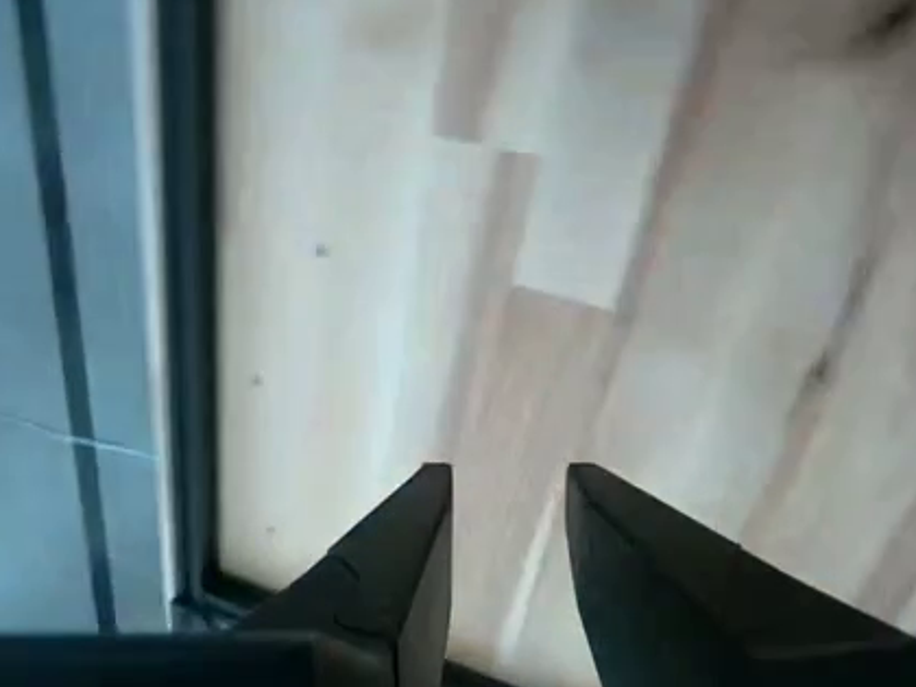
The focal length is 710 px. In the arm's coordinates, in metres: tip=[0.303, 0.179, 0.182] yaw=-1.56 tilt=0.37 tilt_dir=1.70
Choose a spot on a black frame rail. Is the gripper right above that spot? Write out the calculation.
Black frame rail: pixel (186, 306)
Where the gripper would land: (656, 255)
Offset right in the picture ≈ -0.211 m
Offset up in the picture ≈ -0.036 m
Picture right, in the arm's axes = (cos(yaw), sin(yaw)) = (cos(-1.56), sin(-1.56)) = (0.011, -1.000)
Picture up, in the arm's axes = (-sin(yaw), cos(yaw)) = (1.000, 0.011)
Move = offset right * picture right + offset up * picture up = -0.211 * (0.011, -1.000) + (-0.036) * (1.000, 0.011) = (-0.038, 0.211) m
Target = tip + move = (0.303, 0.179) + (-0.038, 0.211) = (0.265, 0.390) m
Length of the move = sqrt((-0.038)^2 + 0.211^2) = 0.214 m
Lined up (within 0.02 m)? 0.214 >= 0.02, so no
